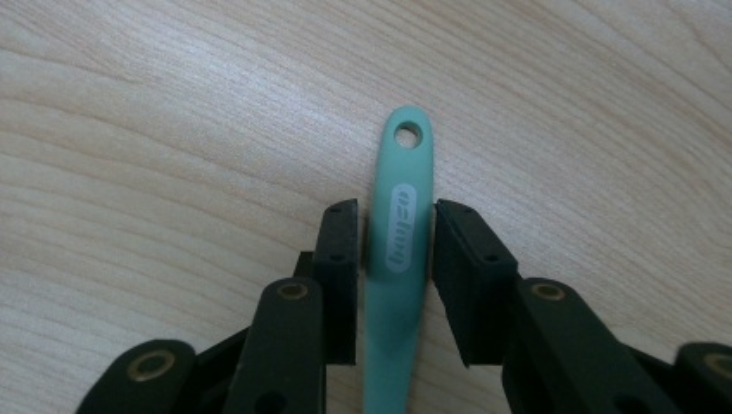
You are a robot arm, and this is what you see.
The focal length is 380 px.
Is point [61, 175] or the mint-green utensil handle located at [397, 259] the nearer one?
Between point [61, 175] and the mint-green utensil handle located at [397, 259], the one closer to the camera is the mint-green utensil handle located at [397, 259].
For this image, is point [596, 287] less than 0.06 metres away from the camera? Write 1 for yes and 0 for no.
0
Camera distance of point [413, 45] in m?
The distance between the lens and point [413, 45] is 0.112 metres.
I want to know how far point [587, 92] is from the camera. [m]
From the viewpoint of this photo, point [587, 92] is 0.113 metres away.
